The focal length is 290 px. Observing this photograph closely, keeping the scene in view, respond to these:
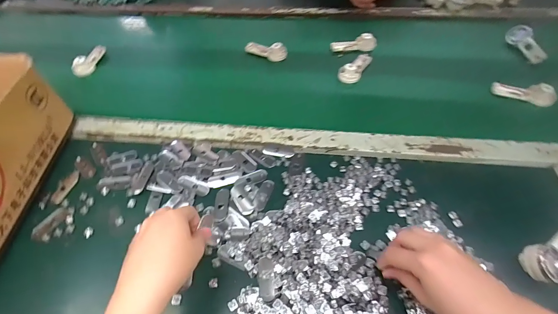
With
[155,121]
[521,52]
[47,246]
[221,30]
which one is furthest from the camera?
[221,30]

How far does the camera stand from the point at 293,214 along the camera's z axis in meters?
0.40

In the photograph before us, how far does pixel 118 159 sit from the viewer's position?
1.540ft

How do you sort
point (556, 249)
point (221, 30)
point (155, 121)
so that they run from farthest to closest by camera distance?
point (221, 30) > point (155, 121) > point (556, 249)

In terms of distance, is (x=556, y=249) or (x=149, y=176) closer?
(x=556, y=249)

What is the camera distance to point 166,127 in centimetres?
50.9

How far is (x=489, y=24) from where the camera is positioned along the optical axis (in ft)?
2.15

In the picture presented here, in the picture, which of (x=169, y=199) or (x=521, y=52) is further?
(x=521, y=52)

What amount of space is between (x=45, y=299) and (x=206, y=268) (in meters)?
0.20

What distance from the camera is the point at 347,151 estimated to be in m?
0.47

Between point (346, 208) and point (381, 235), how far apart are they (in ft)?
0.18

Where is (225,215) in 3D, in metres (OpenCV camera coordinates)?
(-0.074, 0.081, 0.403)

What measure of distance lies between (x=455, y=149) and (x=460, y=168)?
3.4 cm

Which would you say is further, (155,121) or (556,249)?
(155,121)

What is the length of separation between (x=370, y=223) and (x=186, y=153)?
297mm

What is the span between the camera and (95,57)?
2.086 feet

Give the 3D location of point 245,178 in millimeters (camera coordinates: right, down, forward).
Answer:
(-50, 32, 443)

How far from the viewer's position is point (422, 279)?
280 millimetres

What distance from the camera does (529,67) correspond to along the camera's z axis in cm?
59.9

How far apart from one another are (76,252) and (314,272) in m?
0.31

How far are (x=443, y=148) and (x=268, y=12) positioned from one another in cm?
53.4

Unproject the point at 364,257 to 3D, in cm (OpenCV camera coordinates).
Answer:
(10.5, 12.5, 36.5)

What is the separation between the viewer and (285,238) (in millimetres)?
380
